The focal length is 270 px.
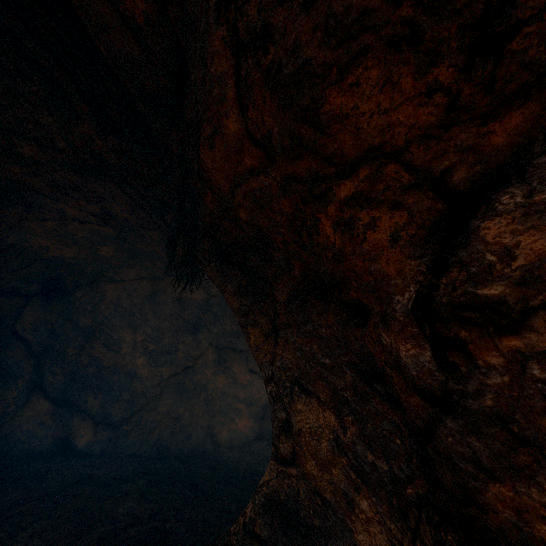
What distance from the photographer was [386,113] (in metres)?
0.91

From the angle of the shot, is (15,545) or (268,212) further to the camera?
(15,545)

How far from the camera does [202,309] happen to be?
812 cm

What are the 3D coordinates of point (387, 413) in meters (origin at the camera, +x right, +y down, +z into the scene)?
(0.70, 0.85, 1.66)

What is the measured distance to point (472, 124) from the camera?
85 centimetres

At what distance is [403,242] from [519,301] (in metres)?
0.40

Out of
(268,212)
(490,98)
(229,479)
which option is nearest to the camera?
(490,98)

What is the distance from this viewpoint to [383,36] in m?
0.80

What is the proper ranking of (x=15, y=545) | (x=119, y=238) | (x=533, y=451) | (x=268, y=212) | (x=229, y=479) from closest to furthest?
(x=533, y=451)
(x=268, y=212)
(x=15, y=545)
(x=229, y=479)
(x=119, y=238)

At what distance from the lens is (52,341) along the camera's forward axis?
660 centimetres

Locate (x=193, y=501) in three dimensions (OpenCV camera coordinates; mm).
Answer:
(-1302, 3726, 4457)

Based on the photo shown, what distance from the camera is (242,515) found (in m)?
2.64

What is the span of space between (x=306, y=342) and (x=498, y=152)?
6.50ft

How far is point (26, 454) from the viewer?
582cm

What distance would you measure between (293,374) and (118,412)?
6.19 metres

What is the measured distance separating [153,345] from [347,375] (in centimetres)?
680

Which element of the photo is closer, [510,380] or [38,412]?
[510,380]

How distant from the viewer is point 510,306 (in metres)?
0.71

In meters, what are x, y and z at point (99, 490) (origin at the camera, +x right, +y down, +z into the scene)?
(-2.98, 3.73, 4.69)

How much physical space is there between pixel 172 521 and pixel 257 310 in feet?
11.6

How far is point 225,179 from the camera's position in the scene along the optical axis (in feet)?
5.67

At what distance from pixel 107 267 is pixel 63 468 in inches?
161

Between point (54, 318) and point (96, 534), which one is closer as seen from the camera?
point (96, 534)
